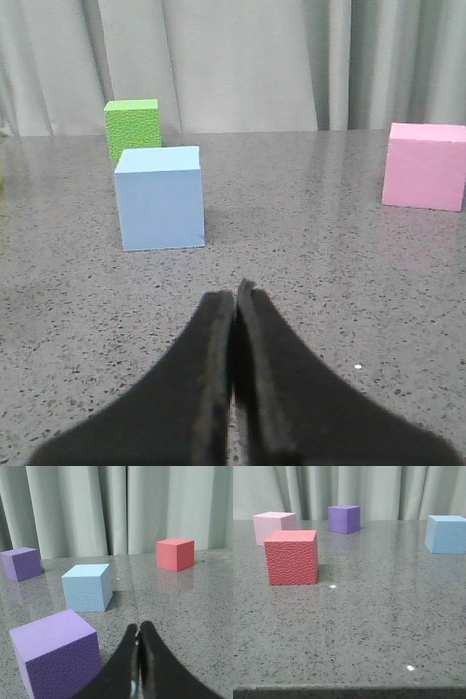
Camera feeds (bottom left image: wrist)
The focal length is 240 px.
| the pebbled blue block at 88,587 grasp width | 82 millimetres |
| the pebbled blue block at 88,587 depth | 369 millimetres |
